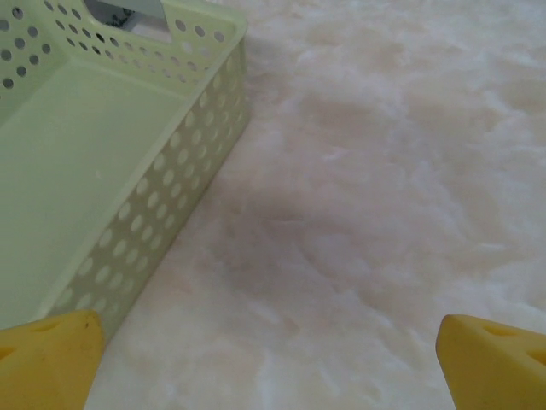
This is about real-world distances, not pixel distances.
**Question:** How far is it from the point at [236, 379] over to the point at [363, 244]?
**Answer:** They're about 11.1 cm apart.

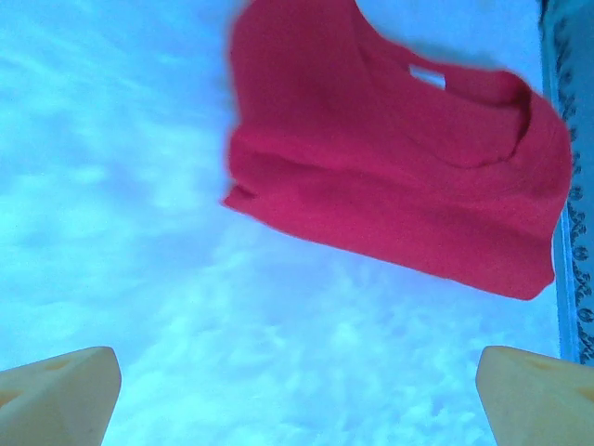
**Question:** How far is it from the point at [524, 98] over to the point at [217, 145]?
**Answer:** They're about 22.6 cm apart.

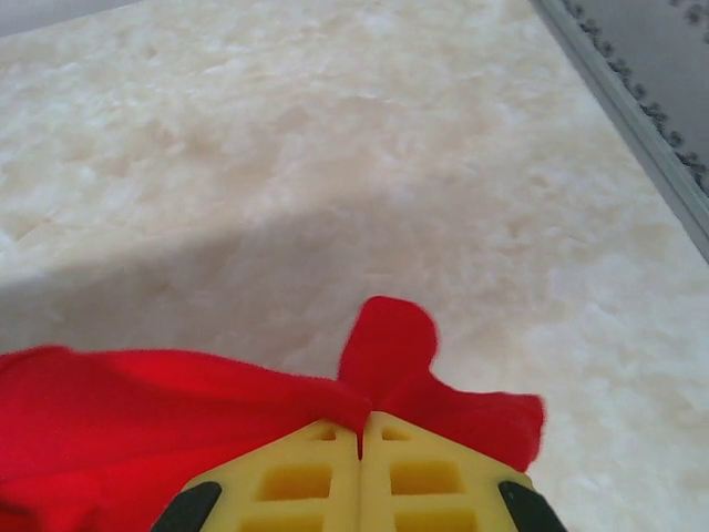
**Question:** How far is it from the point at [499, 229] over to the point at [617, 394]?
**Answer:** They're about 13.4 cm apart.

